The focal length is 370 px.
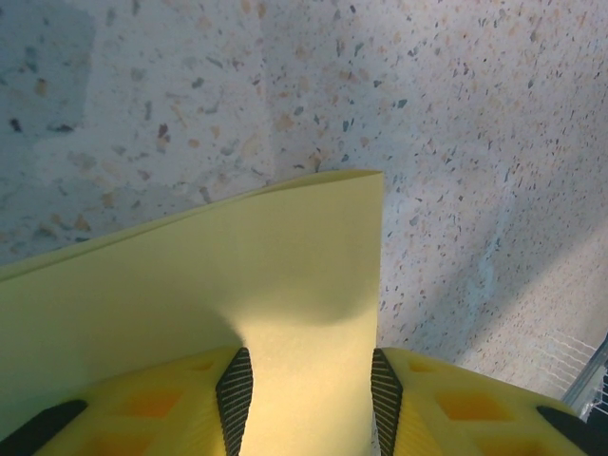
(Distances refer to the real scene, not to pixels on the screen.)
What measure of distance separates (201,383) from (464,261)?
0.12 meters

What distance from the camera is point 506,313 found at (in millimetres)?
210

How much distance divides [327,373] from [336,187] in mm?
61

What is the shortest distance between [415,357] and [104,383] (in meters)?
0.06

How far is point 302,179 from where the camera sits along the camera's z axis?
8.7cm

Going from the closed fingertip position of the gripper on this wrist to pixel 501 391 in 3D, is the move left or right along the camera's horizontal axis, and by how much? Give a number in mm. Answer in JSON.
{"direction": "right", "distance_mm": 34}

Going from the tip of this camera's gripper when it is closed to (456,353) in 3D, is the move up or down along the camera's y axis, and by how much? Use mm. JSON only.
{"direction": "down", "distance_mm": 28}

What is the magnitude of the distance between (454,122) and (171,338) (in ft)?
0.34

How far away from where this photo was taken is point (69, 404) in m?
0.06

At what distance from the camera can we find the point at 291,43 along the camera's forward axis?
75 mm

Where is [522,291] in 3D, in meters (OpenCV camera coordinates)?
(0.129, 0.037, 0.216)

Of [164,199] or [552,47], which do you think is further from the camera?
[552,47]

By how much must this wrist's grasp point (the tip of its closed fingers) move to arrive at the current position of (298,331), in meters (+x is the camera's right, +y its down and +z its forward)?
(-0.003, -0.006, 0.008)

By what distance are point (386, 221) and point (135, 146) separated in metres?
0.07

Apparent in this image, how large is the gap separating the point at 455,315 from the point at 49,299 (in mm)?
155

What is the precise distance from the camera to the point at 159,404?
2.44 inches

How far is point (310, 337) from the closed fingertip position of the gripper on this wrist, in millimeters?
13

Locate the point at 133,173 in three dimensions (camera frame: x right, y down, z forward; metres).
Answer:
(-0.029, -0.009, 0.064)

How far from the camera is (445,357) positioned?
0.17 meters

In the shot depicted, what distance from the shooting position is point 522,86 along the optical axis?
13.9 centimetres

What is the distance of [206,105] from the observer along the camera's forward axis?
0.223 ft

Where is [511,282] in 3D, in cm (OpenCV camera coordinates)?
(11.2, 3.0, 19.9)

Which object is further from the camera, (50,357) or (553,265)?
(553,265)

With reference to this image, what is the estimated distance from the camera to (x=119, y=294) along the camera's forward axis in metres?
0.07

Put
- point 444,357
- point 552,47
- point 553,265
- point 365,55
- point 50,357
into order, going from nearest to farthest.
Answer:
point 50,357
point 365,55
point 552,47
point 444,357
point 553,265

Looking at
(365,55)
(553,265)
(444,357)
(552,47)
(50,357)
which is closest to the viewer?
(50,357)

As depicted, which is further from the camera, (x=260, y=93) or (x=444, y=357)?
(x=444, y=357)
